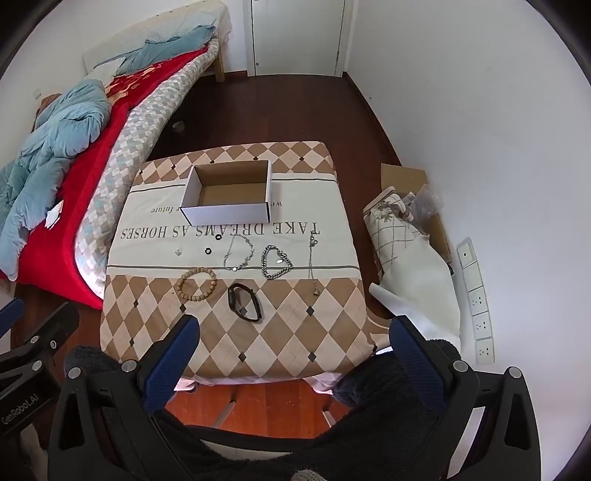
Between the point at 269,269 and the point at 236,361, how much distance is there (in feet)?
0.60

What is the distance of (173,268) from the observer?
1.394ft

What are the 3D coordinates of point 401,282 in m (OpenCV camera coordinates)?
(0.358, 0.103, 0.694)

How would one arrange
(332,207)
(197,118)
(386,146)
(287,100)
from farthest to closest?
1. (287,100)
2. (197,118)
3. (386,146)
4. (332,207)

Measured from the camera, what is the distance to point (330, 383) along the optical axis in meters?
0.41

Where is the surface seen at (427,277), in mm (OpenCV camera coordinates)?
(460, 88, 684)

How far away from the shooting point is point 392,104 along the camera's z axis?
1060 mm

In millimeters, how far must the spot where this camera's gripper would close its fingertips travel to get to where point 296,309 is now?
280

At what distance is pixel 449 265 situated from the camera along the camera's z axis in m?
0.75

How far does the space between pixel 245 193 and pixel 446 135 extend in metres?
0.82

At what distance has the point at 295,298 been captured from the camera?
16.14 inches

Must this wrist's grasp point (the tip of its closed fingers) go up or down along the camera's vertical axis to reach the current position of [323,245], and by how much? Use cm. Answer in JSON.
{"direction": "up", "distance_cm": 5.0}

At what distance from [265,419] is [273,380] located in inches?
18.59

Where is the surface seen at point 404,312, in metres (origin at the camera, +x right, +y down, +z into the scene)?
(0.357, 0.198, 0.659)

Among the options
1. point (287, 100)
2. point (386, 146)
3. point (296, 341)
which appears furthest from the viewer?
point (287, 100)

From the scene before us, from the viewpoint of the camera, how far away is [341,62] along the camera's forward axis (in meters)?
1.62

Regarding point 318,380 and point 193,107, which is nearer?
point 318,380

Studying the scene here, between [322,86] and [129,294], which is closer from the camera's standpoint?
[129,294]

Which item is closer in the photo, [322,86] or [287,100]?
[287,100]

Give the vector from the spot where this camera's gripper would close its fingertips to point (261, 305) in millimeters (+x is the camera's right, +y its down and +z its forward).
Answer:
(-60, 61, 273)

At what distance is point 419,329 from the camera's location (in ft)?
2.02

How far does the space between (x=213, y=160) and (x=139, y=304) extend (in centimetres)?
40.9

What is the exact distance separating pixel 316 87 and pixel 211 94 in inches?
36.62

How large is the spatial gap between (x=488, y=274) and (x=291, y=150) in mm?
735

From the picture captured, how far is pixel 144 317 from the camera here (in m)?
0.38

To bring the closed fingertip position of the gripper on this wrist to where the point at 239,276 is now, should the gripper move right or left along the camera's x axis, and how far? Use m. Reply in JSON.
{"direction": "left", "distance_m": 0.105}

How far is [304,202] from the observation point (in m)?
0.50
